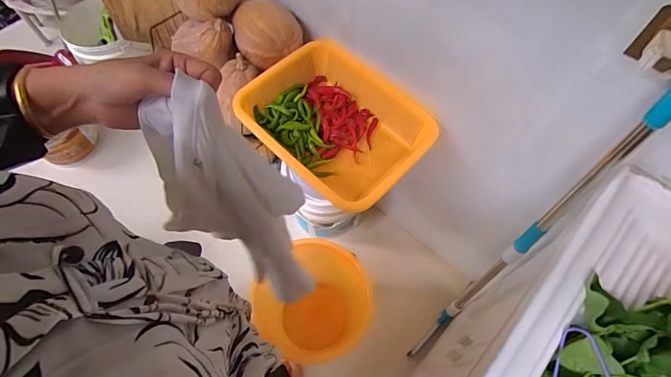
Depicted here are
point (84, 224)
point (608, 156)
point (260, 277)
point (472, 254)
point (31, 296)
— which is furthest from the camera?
point (472, 254)

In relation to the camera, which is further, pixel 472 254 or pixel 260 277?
pixel 472 254

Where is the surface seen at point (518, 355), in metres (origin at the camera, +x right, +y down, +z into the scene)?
(0.249, 0.227, 0.528)

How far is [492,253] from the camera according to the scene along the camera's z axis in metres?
1.121

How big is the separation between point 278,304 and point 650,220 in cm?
104.9

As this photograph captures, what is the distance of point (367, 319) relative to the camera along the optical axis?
1024 mm

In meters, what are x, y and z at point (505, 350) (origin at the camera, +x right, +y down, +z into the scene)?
(0.231, 0.220, 0.529)

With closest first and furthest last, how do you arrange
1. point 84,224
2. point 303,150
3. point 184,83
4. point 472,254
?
point 84,224
point 184,83
point 303,150
point 472,254

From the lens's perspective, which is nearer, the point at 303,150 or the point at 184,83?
the point at 184,83

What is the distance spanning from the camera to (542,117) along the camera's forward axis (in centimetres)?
77.2

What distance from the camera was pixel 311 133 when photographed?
92.7 centimetres

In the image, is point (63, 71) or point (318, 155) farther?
point (318, 155)

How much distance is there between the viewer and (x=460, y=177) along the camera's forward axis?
1016mm

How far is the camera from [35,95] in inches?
12.63

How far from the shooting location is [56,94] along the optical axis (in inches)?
12.61

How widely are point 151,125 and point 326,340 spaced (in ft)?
3.560

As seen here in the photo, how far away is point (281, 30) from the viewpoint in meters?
0.927

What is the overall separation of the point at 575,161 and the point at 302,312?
932mm

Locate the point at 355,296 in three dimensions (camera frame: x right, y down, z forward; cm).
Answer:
(5.4, 29.8, 106.6)

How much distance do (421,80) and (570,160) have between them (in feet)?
1.314

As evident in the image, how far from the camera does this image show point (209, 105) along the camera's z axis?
0.320 meters

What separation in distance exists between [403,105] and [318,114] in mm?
210

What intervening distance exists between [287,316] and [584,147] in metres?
0.999
